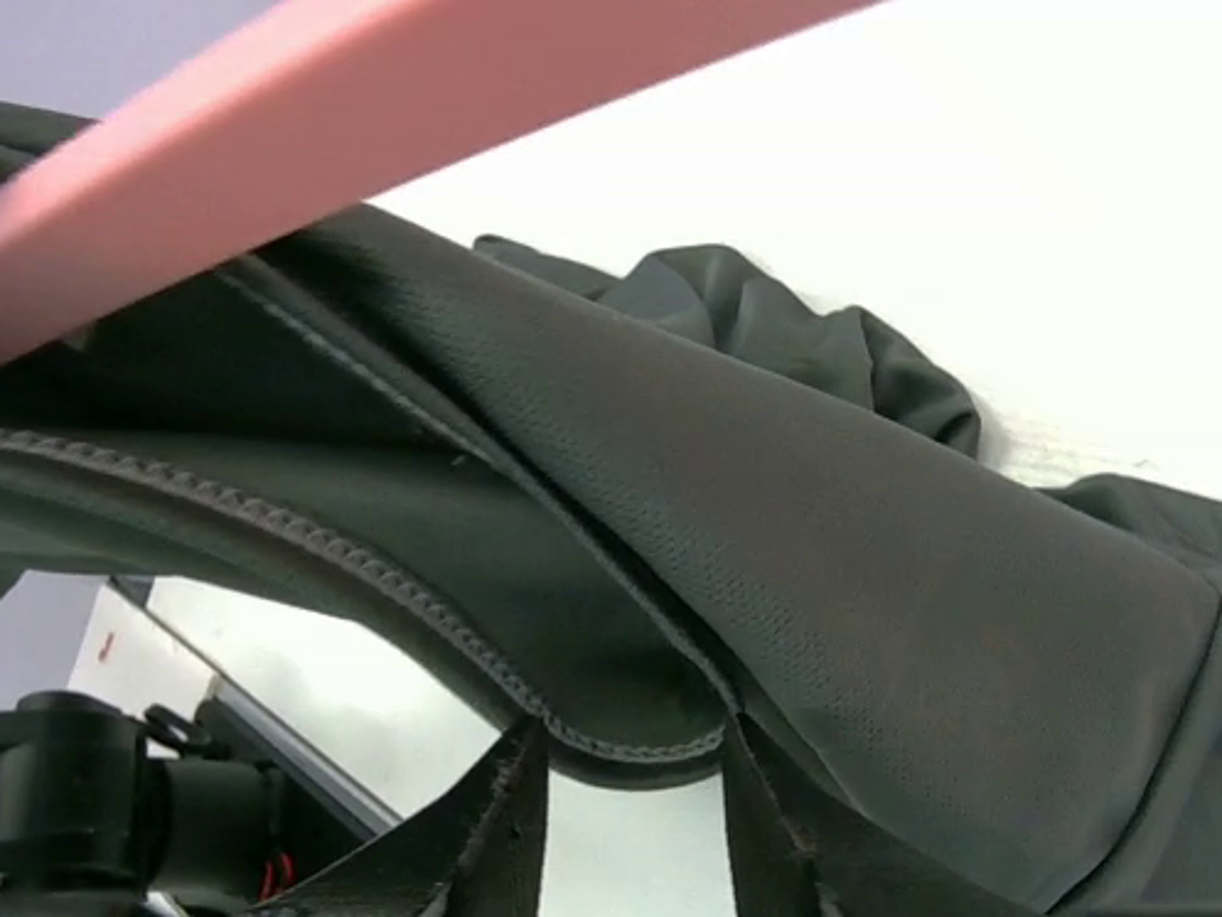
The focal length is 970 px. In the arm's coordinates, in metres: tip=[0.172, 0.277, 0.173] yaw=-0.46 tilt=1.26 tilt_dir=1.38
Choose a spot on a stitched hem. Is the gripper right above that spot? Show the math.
Stitched hem: pixel (628, 758)
Going straight down, the gripper lands at: (637, 721)
Offset right in the image ≈ -0.003 m
Offset up in the image ≈ -0.006 m
Image right, in the arm's axes = (cos(yaw), sin(yaw)) = (cos(-0.46), sin(-0.46)) = (0.896, -0.444)
Image up, in the arm's axes = (-sin(yaw), cos(yaw)) = (0.444, 0.896)
Move = offset right × image right + offset up × image up = -0.003 × (0.896, -0.444) + (-0.006) × (0.444, 0.896) = (-0.005, -0.004) m
Goal = tip + move = (0.172, 0.277) + (-0.005, -0.004) = (0.167, 0.273) m
Distance to move = √((-0.005)² + (-0.004)²) = 0.006 m
Lined up (within 0.02 m)? 0.006 < 0.02, so yes
